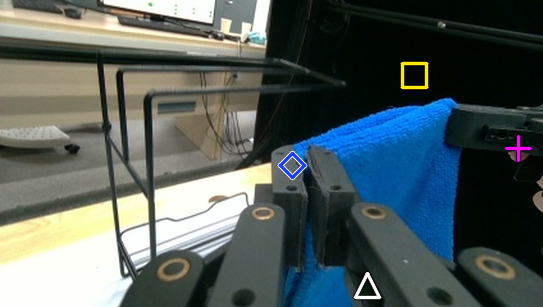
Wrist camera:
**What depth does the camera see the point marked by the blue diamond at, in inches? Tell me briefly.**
Maybe 3.8 inches.

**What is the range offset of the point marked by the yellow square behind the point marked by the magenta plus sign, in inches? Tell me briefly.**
Looks like 38.6 inches.

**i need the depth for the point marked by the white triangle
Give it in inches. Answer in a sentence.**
The camera is 2.6 inches from the point marked by the white triangle.

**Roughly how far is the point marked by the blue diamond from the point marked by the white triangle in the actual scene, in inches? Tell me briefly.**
Roughly 1.7 inches in a straight line.

